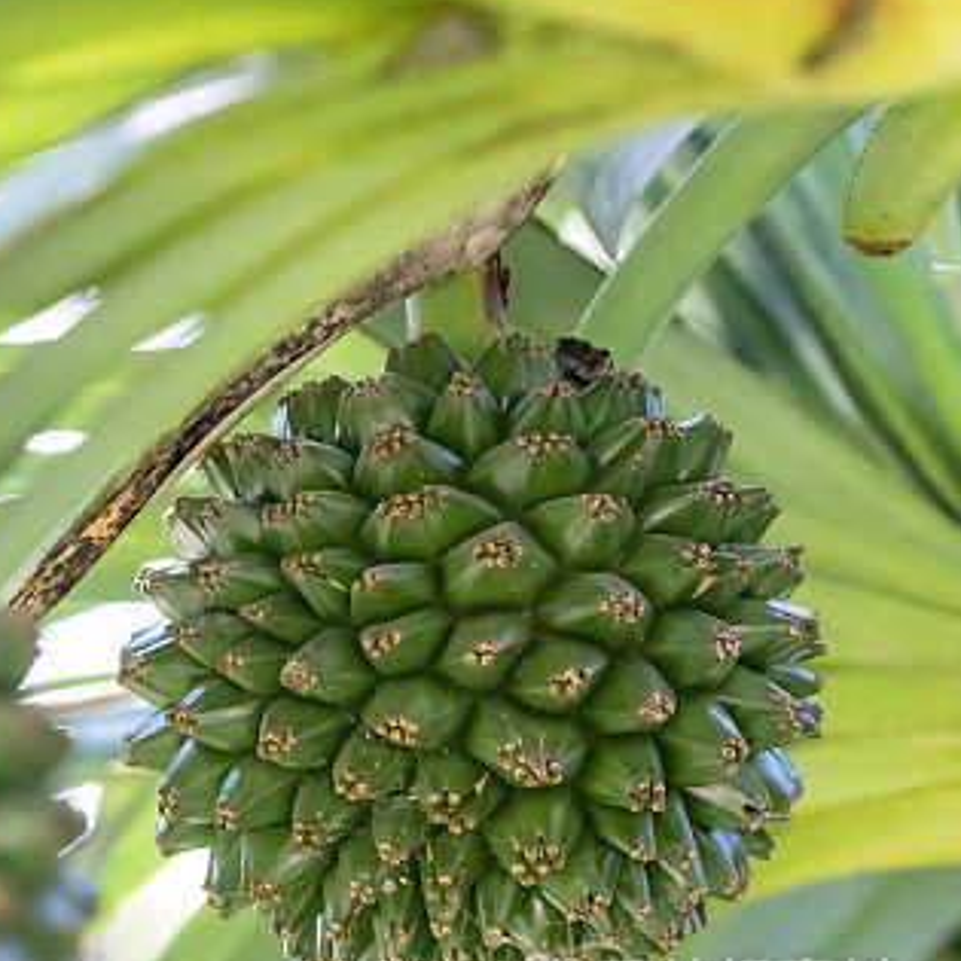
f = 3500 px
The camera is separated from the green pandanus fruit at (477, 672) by 86 cm.
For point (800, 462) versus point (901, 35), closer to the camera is point (901, 35).
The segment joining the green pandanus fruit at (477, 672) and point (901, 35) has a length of 26 cm.
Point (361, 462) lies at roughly 87 cm from the camera.
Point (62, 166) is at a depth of 67 cm.
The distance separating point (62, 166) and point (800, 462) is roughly 38 cm.
